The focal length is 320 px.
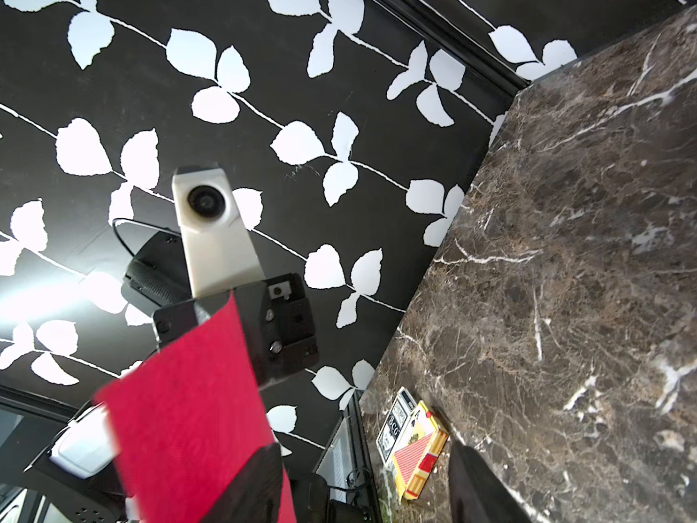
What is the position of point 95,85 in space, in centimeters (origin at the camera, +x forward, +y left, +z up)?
(61.4, 46.4, 30.0)

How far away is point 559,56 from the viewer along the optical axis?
54.1cm

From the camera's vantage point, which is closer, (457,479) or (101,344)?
(457,479)

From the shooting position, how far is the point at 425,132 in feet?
2.227

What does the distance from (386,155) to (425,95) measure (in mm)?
137

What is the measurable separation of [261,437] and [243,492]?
0.214 ft

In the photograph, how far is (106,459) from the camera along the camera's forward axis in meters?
0.346

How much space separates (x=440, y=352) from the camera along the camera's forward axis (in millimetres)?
501

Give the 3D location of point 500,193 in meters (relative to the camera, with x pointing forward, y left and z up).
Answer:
(0.537, -0.261, 0.108)

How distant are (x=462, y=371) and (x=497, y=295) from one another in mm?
112

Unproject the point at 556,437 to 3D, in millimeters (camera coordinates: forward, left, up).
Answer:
(274, -191, -151)

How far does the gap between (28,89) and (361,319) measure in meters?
0.750

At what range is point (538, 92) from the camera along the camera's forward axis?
1.832 ft

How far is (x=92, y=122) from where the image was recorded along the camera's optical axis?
2.049 ft

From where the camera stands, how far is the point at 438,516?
362 millimetres

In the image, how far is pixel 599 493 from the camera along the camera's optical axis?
227 mm

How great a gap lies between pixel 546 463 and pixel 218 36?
0.779 meters

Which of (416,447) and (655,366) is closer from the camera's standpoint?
(655,366)

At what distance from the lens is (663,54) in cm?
34.4

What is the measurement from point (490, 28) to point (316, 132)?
14.26 inches

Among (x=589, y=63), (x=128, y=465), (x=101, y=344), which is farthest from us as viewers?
(x=101, y=344)

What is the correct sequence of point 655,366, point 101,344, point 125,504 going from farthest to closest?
point 101,344 > point 125,504 > point 655,366

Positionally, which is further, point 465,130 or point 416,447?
point 465,130
